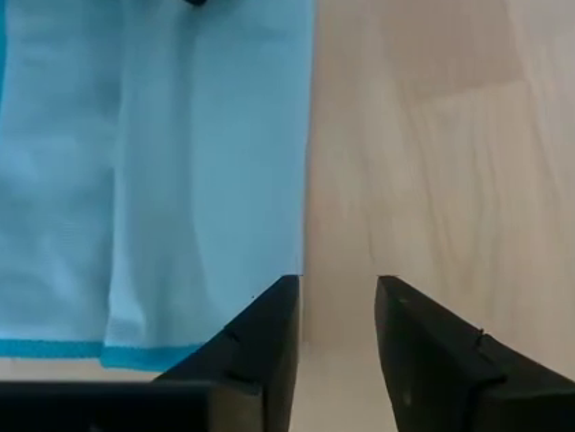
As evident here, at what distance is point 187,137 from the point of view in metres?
0.165

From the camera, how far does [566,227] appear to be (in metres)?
0.147

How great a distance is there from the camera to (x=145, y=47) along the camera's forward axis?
0.551 feet

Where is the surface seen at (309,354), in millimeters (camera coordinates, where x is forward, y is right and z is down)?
(153, 8, 48)

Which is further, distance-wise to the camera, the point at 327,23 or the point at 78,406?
the point at 327,23

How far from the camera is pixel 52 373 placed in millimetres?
163

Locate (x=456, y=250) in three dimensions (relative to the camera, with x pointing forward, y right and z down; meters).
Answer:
(0.151, 0.059, 0.012)

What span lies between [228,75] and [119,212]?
2.54 inches

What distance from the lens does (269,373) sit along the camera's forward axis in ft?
0.202

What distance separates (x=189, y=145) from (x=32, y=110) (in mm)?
66

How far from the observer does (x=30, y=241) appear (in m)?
0.168

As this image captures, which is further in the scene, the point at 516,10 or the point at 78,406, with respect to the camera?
the point at 516,10

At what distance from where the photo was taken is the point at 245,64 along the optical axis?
16.6cm

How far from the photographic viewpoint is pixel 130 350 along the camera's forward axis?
15.6 centimetres

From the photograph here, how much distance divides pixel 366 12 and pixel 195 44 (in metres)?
0.065

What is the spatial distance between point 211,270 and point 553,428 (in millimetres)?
130

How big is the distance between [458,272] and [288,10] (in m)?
0.114

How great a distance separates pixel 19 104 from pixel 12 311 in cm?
7.9

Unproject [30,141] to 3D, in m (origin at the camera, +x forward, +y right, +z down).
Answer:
(0.173, -0.099, -0.029)

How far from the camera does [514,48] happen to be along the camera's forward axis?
15.6cm
